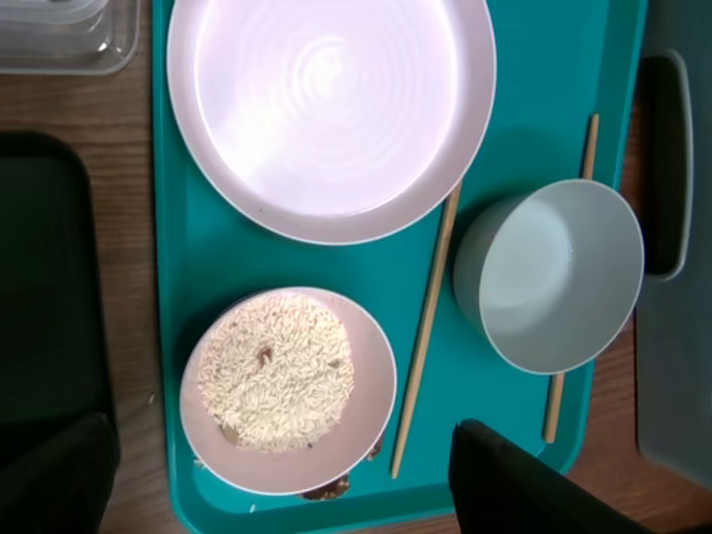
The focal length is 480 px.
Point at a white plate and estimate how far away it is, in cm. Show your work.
Position in the image: (334, 89)
Edges: (178, 122), (487, 122)
Size in the image = 487 - 178 = 309 px
Actual size ≈ 17.7 cm
Depth = focal length · actual size / size in the image = 480 · 17.7 / 309 = 27.5 cm
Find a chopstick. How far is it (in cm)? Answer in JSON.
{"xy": [429, 306], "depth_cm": 31.6}
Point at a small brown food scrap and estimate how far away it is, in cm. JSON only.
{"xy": [334, 490], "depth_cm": 29.5}
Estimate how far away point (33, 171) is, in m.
0.250
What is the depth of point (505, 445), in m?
0.079
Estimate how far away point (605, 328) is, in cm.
30.8
